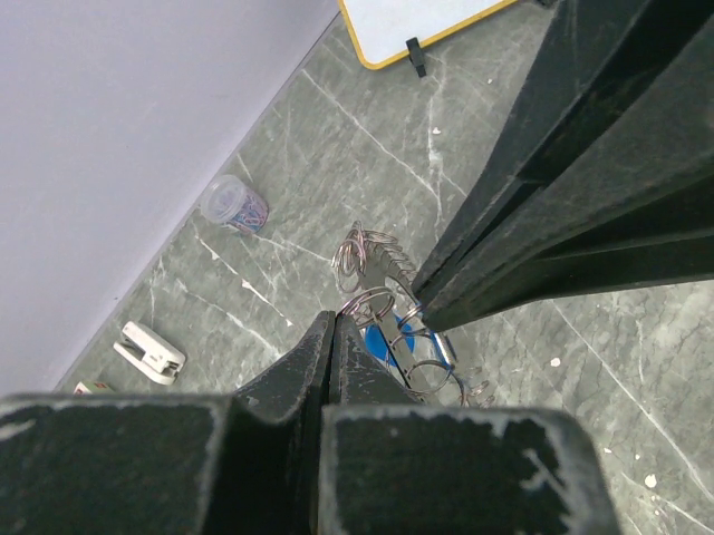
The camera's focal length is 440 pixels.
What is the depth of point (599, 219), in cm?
7.1
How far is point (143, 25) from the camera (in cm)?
48.3
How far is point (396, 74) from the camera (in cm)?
52.7
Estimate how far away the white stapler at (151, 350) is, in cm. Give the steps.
Physical size ≈ 4.1 cm
Edges: (138, 368), (161, 338)
Size in pixels = √((161 − 138)² + (368 − 338)²) = 38 px
Distance from the camera = focal length × physical size / size in pixels = 440 × 4.1 / 38 = 47.5 cm
